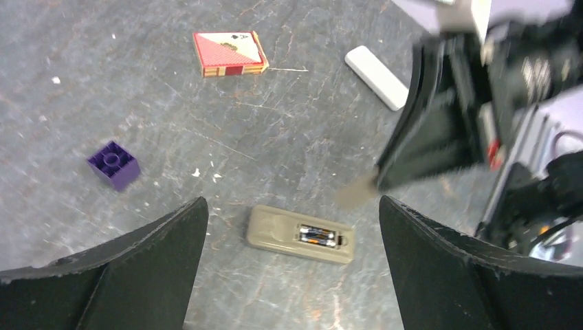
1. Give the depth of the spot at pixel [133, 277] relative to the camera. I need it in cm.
8.0cm.
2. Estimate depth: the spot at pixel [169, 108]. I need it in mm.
386mm.
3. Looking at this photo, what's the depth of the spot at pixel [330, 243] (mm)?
354mm.
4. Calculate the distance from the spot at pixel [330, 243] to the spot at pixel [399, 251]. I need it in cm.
24.1cm.
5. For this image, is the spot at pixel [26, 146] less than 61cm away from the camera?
Yes.
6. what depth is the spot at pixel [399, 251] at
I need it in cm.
12.0cm.
